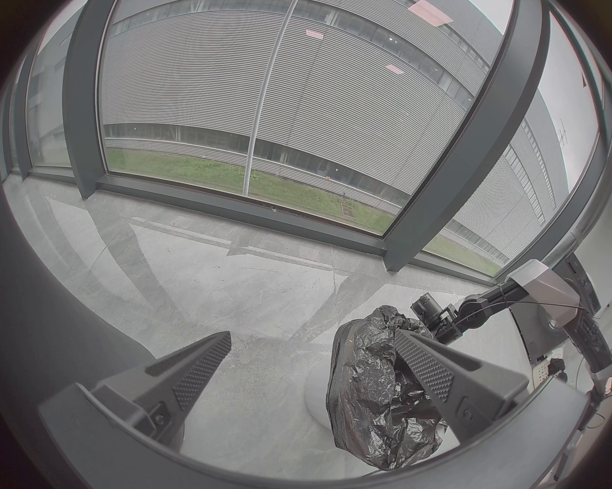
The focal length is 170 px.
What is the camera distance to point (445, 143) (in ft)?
1.403

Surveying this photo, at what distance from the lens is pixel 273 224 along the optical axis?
26.65 inches

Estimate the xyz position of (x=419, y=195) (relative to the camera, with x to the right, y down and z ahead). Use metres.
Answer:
(0.397, -0.173, 0.522)

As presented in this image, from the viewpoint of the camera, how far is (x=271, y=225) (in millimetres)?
678

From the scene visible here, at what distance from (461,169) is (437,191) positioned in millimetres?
103

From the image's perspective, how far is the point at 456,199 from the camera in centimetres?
39.1

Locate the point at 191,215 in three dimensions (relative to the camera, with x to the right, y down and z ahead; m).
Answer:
(-0.455, -0.115, 0.606)

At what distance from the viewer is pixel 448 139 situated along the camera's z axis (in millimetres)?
417

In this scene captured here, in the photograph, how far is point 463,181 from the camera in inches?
14.13

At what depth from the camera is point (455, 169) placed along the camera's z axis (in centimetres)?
38.4

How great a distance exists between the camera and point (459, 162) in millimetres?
372

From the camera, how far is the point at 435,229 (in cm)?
47.1

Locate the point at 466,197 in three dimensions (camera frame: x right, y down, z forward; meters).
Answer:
(0.473, -0.141, 0.378)
